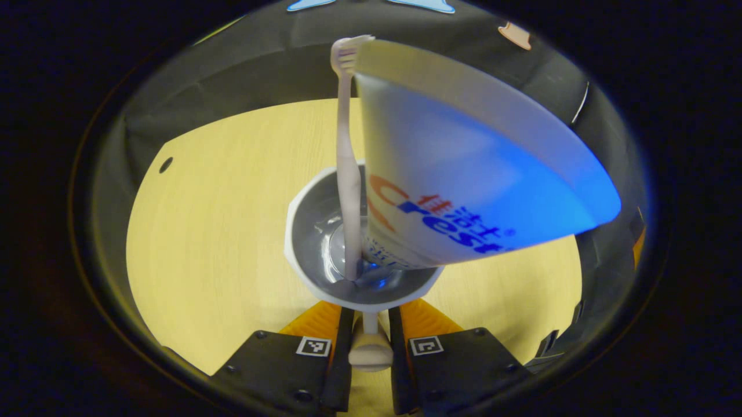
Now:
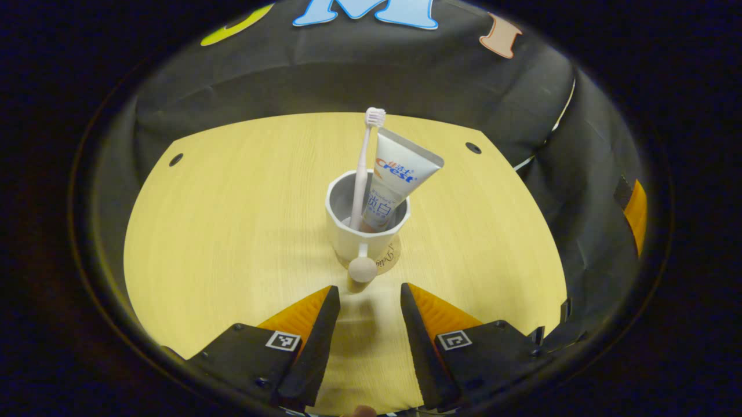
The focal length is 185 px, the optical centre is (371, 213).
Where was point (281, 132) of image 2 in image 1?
[279, 125]
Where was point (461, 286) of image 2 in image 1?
[494, 305]
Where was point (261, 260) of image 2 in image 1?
[269, 294]
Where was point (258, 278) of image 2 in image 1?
[269, 315]
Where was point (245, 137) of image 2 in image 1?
[237, 133]
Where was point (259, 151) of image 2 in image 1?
[253, 150]
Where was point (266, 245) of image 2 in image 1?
[272, 275]
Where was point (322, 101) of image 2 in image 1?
[326, 86]
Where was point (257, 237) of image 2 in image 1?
[260, 265]
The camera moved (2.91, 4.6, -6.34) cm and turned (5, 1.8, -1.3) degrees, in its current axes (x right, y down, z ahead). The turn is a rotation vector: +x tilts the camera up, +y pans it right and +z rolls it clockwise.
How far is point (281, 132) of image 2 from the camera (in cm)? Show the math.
Match in image 1: (279, 125)
Lens distortion: too large to triangulate
Estimated depth ~ 40.1 cm
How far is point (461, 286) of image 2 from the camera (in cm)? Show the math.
Match in image 1: (494, 305)
Lens distortion: too large to triangulate
Estimated depth ~ 25.8 cm
